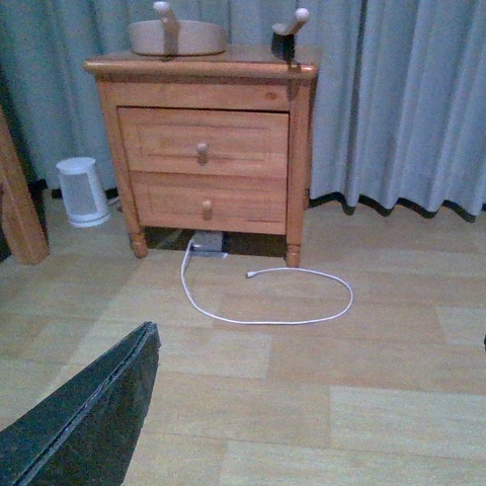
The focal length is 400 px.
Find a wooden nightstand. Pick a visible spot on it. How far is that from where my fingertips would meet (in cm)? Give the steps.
Where the fingertips would meet: at (318, 338), depth ≈ 10.0 cm
Wooden nightstand: at (209, 132), depth ≈ 87.0 cm
Ahead = object depth − fingertip depth = 87.0 − 10.0 = 77.0 cm
Right of the fingertips ≈ -17.5 cm
Down from the fingertips ≈ -27.2 cm
Distance = √(ahead² + right² + down²) = √(77.0² + (-17.5)² + (-27.2)²) = 83.5 cm
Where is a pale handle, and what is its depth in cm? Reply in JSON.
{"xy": [207, 207], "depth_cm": 96.2}
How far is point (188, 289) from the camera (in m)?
1.00
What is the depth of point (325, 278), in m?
1.05
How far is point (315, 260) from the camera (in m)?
1.14
